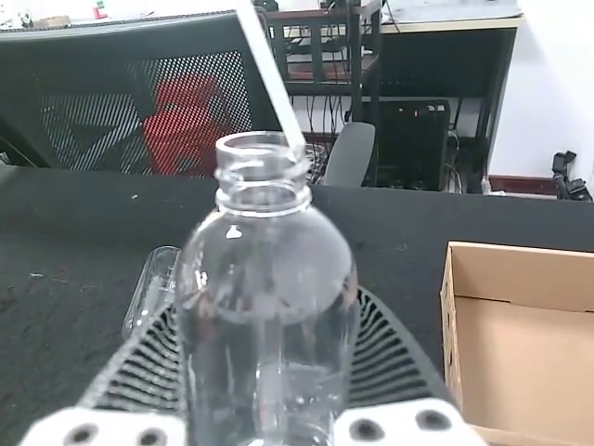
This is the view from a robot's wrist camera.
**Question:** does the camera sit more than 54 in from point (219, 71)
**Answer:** no

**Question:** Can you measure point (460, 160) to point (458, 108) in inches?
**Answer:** 8.8

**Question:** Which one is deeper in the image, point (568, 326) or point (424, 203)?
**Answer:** point (424, 203)

